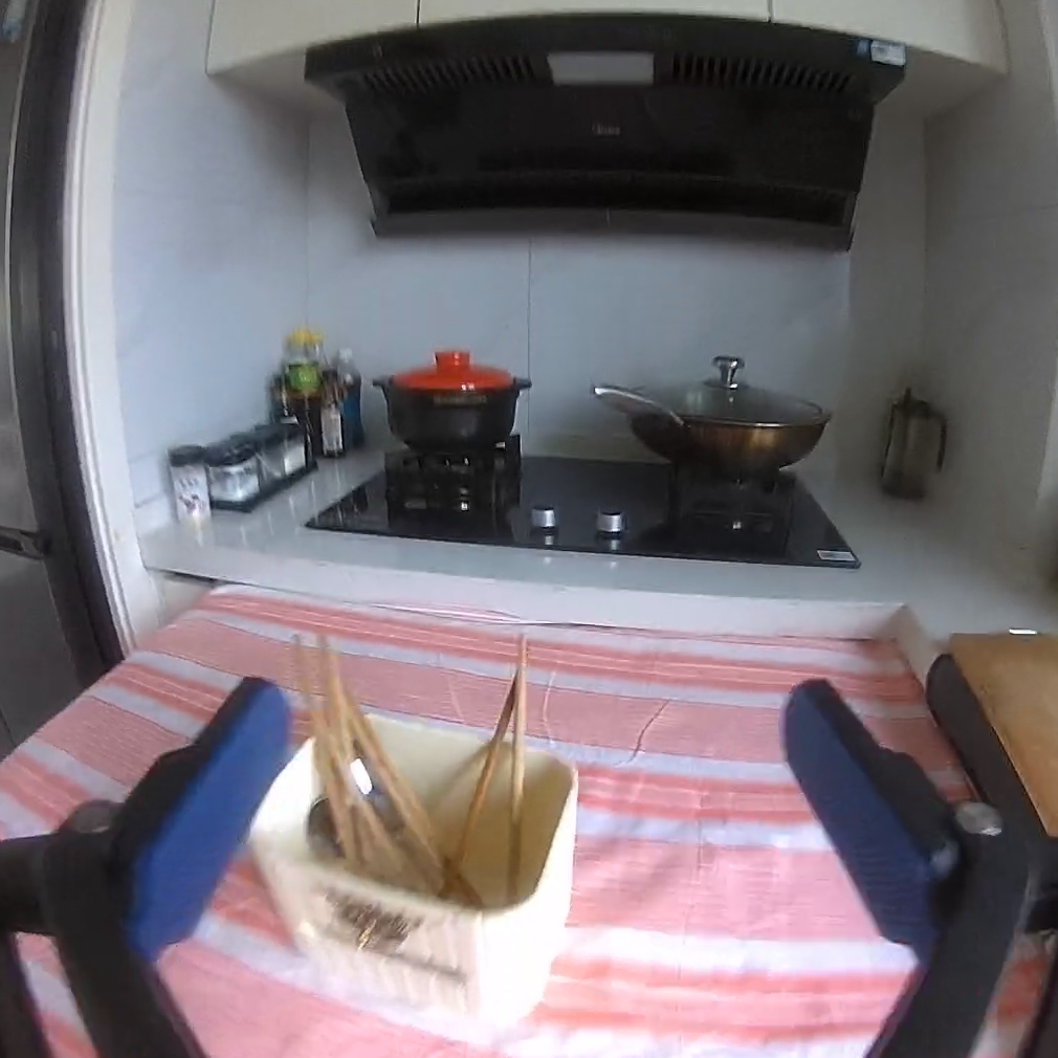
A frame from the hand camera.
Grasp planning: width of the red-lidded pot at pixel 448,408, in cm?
I'd say 20.1 cm.
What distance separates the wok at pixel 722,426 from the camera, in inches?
Somewhere near 31.8 in.
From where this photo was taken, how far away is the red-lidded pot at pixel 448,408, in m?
Close to 0.934 m.
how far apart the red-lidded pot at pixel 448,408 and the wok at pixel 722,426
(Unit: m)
Around 0.392 m, point to point.
